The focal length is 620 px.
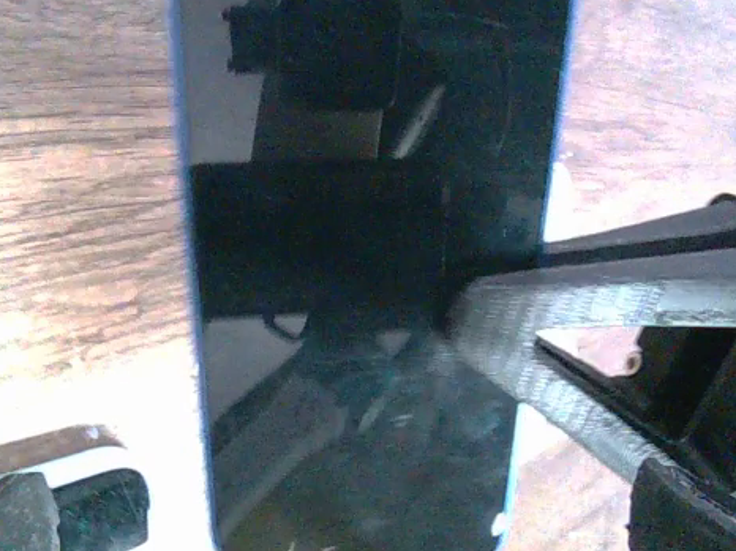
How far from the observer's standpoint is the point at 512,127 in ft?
0.382

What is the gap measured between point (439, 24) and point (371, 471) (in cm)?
9.5

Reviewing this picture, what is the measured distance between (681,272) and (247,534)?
111mm

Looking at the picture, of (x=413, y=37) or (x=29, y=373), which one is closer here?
(x=413, y=37)

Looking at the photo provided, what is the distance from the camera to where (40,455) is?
0.551 ft

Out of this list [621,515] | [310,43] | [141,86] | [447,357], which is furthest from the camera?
[621,515]

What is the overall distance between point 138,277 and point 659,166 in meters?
0.391

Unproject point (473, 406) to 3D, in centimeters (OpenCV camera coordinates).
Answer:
(2.3, 2.9, 13.7)

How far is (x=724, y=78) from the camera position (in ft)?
1.747

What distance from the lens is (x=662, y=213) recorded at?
0.457 m

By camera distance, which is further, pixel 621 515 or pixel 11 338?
pixel 621 515

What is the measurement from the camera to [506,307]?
121 mm

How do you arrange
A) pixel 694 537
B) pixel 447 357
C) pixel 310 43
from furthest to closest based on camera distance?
pixel 447 357
pixel 310 43
pixel 694 537

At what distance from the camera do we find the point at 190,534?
0.203 meters

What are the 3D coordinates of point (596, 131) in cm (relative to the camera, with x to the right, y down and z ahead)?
(13.8, -8.7, 38.2)

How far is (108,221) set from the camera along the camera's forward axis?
0.586 feet

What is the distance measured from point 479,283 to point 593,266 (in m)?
0.022

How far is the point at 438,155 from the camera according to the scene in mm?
117

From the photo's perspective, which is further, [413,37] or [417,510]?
[417,510]

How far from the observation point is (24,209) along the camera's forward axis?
0.533 ft

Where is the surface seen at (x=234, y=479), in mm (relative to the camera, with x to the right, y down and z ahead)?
(-31, 47, 140)

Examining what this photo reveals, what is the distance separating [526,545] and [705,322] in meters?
0.282

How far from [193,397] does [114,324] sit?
0.121 ft
